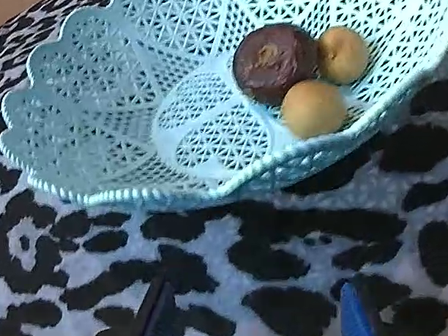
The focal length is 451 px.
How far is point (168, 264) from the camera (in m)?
0.17
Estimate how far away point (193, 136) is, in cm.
21.9
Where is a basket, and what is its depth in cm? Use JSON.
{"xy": [111, 43], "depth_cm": 25.7}
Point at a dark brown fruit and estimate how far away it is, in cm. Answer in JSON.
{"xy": [274, 63], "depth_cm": 19.6}
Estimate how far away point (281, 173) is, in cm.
12.9
